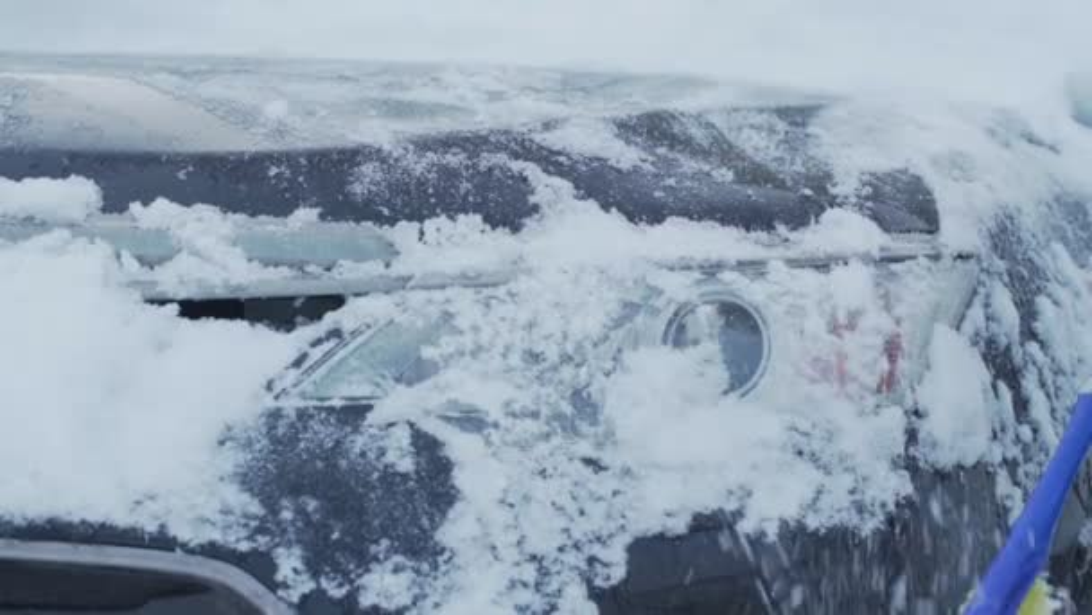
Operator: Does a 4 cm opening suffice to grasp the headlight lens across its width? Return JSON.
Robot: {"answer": false}
